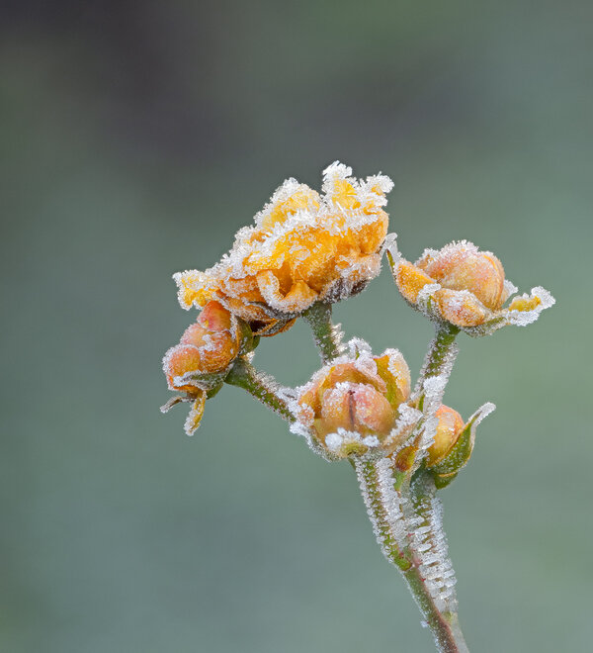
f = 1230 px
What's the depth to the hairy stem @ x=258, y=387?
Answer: The distance from the camera to the hairy stem @ x=258, y=387 is 8.7 in.
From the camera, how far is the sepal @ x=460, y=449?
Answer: In this image, the depth of the sepal @ x=460, y=449 is roughly 8.5 in.
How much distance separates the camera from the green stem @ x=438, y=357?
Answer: The green stem @ x=438, y=357 is at a depth of 8.4 in.
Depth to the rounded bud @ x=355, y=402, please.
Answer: In camera coordinates, the rounded bud @ x=355, y=402 has a depth of 7.6 in.
